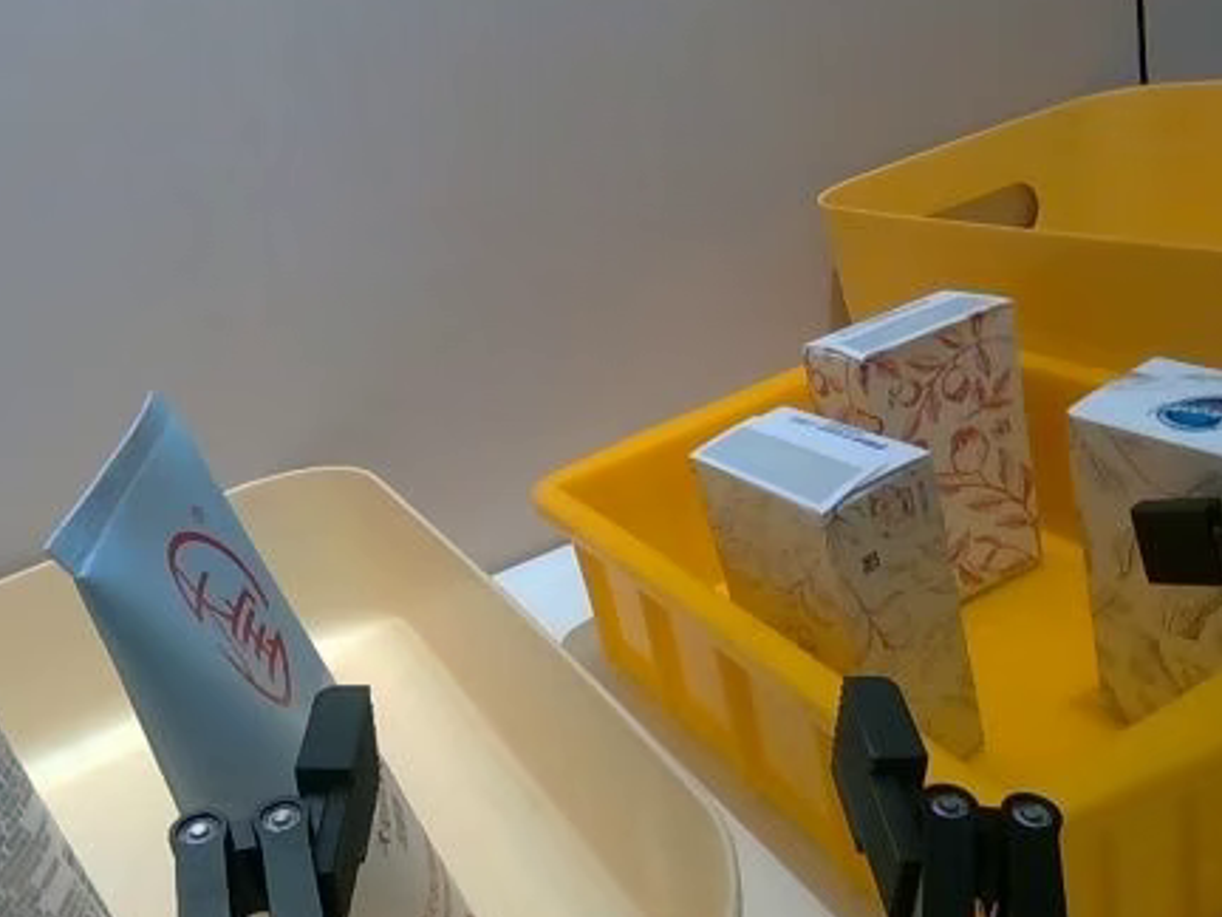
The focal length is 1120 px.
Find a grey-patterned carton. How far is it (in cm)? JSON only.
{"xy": [1178, 431], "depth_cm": 25.6}
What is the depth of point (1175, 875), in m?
0.236
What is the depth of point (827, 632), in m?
0.294
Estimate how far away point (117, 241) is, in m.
0.418
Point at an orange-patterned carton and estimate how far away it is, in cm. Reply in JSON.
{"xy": [920, 375], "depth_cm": 35.7}
